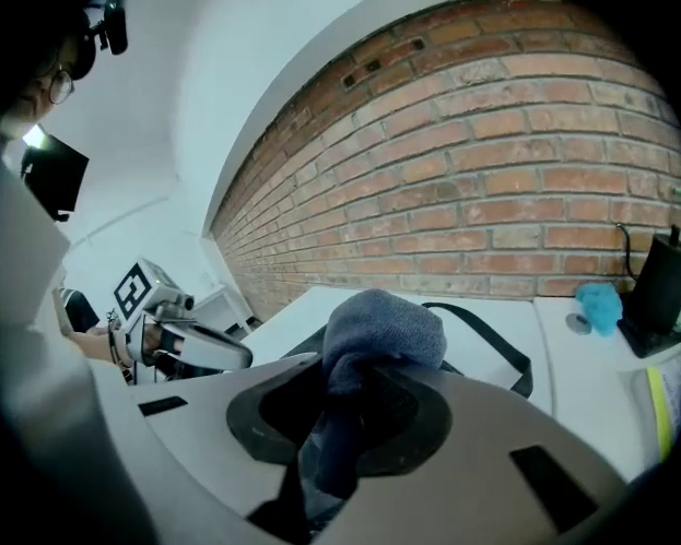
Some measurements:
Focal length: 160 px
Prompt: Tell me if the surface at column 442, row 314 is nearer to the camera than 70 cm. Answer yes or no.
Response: yes

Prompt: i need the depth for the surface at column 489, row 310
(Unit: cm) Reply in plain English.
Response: The surface at column 489, row 310 has a depth from the camera of 31.2 cm.

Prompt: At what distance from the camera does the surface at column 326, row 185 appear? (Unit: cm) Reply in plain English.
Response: The surface at column 326, row 185 is at a depth of 49.8 cm.

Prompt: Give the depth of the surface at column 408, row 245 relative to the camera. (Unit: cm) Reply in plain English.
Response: The surface at column 408, row 245 is at a depth of 42.6 cm.

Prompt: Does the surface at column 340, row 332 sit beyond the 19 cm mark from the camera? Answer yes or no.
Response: no

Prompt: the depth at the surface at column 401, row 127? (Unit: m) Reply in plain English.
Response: The range from the camera to the surface at column 401, row 127 is 0.293 m.

